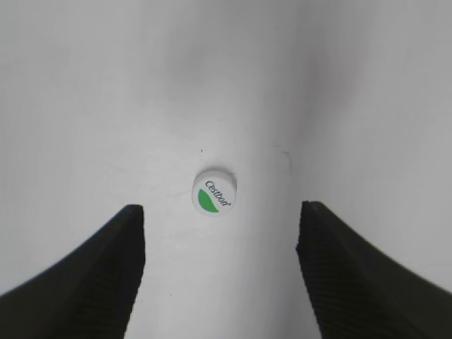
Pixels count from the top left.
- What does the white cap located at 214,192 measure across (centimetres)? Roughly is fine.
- 3 cm
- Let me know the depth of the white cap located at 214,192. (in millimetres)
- 229 mm
